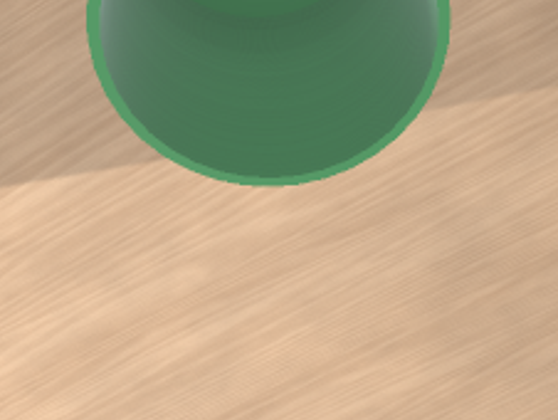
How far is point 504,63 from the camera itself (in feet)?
1.154

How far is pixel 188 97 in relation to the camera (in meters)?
0.276

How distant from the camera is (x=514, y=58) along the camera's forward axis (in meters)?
0.351

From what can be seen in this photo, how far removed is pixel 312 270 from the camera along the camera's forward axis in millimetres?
409

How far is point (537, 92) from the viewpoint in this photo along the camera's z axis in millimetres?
360

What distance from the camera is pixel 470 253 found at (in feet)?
1.340

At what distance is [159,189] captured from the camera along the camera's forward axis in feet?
1.239
